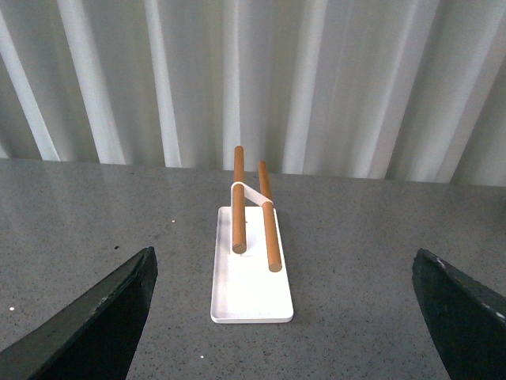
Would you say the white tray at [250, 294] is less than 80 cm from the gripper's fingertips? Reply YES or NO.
YES
